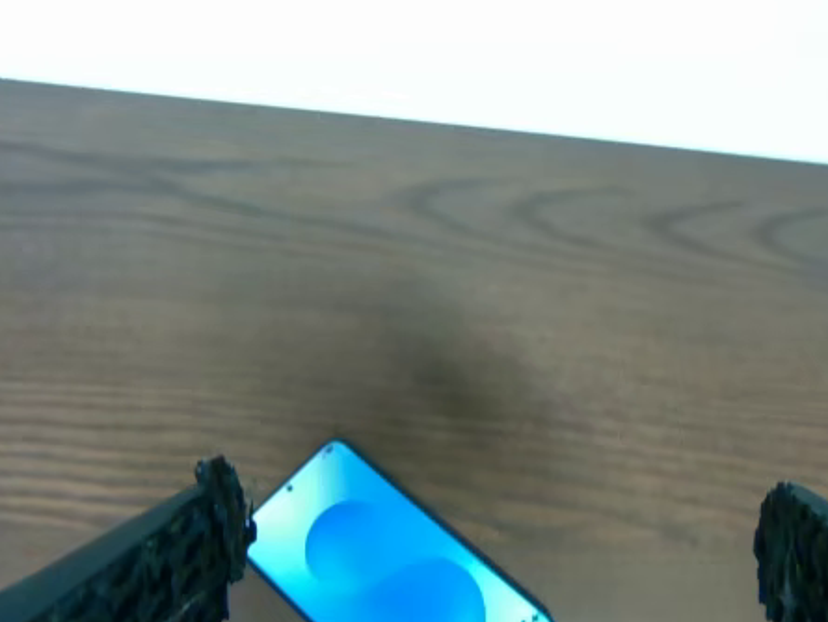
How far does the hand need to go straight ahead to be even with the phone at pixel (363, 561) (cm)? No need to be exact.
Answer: 14 centimeters.
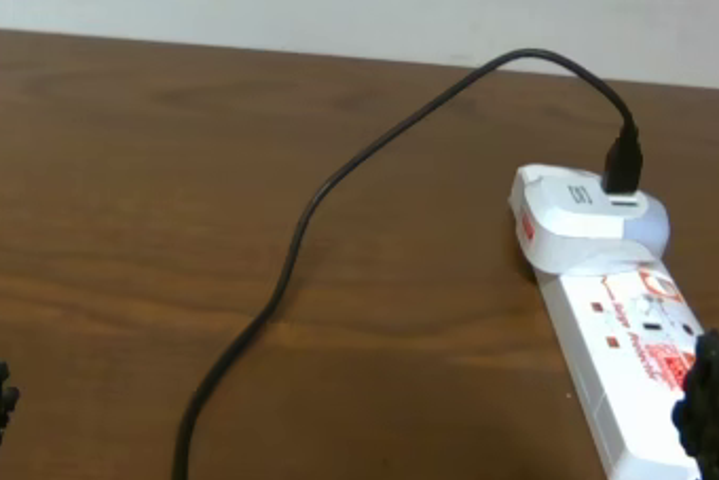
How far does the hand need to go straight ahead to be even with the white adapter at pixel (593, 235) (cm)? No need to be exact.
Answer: 21 centimeters.
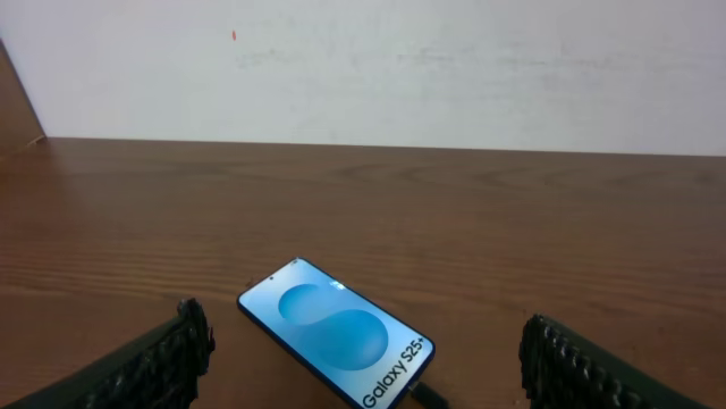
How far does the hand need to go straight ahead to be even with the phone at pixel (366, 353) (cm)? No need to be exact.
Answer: 12 centimeters.
